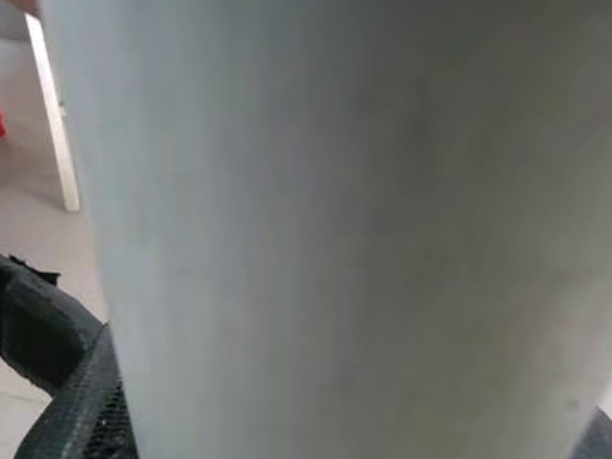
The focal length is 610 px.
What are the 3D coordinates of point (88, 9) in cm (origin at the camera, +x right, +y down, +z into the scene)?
(-1.7, -1.7, 4.6)

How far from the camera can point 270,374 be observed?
0.179 feet

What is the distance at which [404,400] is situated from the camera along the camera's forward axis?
5.5cm

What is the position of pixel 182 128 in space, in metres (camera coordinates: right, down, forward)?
(-0.010, -0.008, 0.046)

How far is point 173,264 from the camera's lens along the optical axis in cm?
5.2

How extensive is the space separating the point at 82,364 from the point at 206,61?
0.047m

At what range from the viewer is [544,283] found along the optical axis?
52mm

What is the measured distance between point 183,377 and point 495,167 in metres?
0.034

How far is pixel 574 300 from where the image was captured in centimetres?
5.4

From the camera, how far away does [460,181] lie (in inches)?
1.82

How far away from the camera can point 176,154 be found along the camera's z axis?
0.047m

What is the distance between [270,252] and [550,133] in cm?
2.3

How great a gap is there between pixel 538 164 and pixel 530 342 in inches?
0.66

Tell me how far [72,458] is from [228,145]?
0.038 metres

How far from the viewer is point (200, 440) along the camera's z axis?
0.193ft

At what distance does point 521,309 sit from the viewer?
5.2 centimetres

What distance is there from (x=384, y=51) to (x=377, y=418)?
33 millimetres

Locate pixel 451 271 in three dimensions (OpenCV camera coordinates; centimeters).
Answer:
(1.2, 0.3, 5.0)
